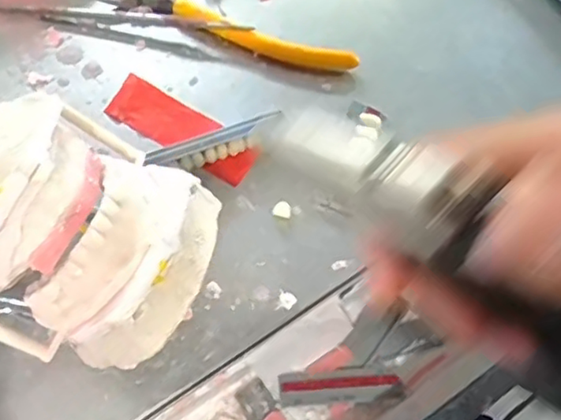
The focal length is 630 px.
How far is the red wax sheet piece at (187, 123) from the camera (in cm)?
32.4
